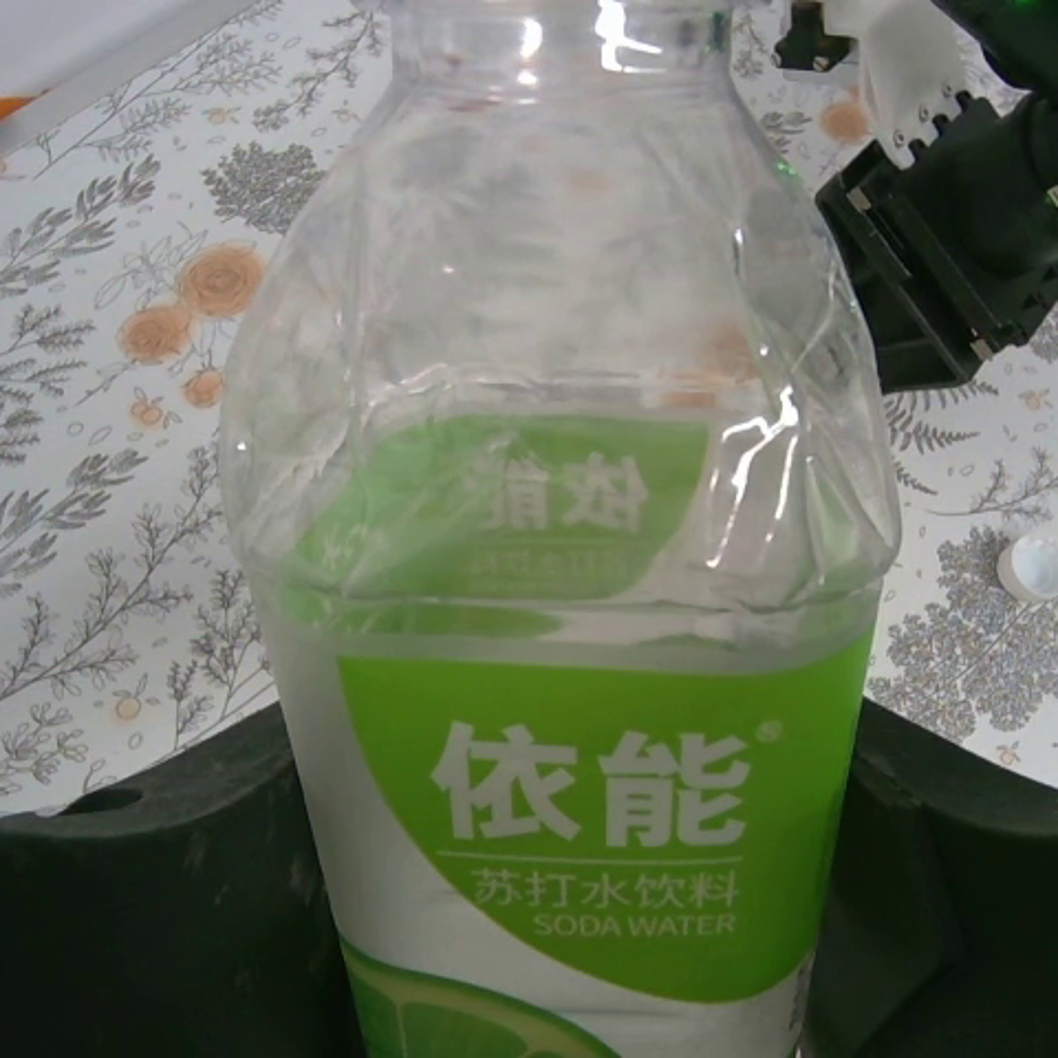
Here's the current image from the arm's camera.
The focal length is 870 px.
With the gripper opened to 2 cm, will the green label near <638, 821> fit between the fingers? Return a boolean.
False
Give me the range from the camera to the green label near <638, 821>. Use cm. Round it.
7
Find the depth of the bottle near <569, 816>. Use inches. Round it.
3
